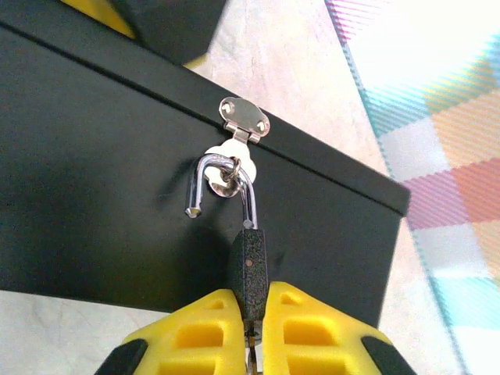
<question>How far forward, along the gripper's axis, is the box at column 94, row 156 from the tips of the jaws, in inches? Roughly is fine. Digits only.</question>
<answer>1</answer>
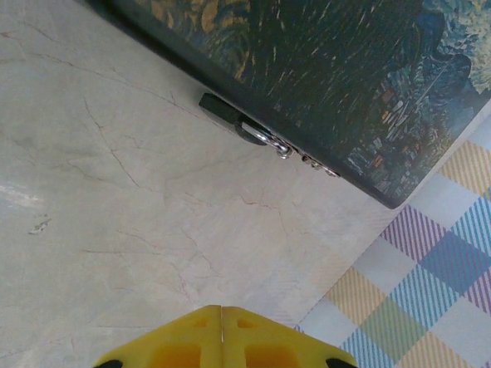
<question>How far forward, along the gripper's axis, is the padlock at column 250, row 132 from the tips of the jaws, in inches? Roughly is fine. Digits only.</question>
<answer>3</answer>
